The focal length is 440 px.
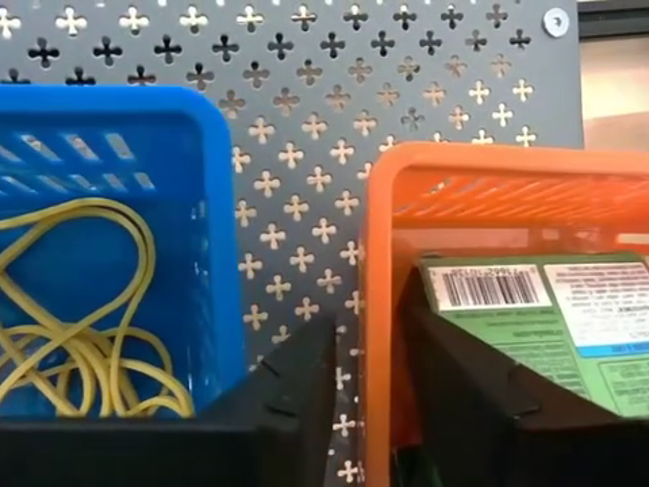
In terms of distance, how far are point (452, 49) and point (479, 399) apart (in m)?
0.116

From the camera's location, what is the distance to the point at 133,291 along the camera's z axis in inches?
5.02

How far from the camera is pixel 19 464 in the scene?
0.117 feet

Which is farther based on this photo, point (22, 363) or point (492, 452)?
point (22, 363)

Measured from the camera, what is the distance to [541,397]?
62mm

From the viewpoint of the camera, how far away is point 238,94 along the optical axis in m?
0.131

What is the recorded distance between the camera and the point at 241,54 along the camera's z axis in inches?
5.17

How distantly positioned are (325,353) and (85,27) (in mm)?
113

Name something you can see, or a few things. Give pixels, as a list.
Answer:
- box (576, 332)

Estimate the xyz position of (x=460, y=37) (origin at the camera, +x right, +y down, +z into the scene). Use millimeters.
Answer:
(44, -67, 141)

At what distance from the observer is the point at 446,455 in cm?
8.1

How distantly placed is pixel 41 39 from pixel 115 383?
9.7 centimetres

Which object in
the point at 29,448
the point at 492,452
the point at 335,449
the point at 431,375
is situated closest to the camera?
the point at 29,448

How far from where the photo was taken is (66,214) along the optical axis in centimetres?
12.4

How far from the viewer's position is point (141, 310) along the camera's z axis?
13.3 cm

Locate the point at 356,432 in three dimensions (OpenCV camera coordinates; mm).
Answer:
(10, 62, 142)

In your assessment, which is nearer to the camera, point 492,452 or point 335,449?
point 492,452
